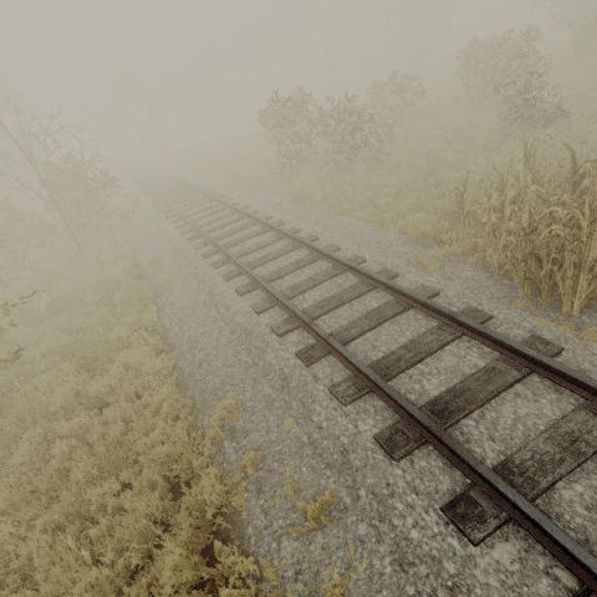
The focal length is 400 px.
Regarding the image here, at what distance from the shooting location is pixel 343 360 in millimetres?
5484

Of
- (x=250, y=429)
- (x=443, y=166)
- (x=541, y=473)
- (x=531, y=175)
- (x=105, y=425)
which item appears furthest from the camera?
(x=443, y=166)

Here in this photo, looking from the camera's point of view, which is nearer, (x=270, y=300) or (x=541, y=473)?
(x=541, y=473)

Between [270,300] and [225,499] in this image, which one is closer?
[225,499]

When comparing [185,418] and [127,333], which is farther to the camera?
[127,333]

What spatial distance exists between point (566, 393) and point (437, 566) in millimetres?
2318

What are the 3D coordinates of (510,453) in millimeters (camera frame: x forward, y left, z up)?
(3694, -2050, -1503)

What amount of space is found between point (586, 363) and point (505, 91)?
12830 mm

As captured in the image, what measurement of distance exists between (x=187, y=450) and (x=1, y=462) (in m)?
3.62

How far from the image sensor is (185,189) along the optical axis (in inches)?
800

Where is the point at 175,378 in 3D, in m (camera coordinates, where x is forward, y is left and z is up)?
(7.08, 2.18, -1.45)

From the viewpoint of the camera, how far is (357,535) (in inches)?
141

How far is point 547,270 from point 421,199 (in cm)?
634

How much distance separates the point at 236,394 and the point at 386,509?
9.47 ft

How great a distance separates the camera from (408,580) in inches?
124

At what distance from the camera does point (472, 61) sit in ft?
66.6

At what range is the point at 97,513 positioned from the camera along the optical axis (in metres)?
5.22

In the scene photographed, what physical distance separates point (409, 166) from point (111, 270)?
436 inches

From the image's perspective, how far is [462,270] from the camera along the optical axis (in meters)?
7.09

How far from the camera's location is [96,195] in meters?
19.3

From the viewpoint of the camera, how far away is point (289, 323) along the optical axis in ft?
22.2

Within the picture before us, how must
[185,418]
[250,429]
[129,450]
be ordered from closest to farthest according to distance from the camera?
[250,429] < [129,450] < [185,418]

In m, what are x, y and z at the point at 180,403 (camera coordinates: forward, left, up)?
(6.52, 1.93, -1.75)
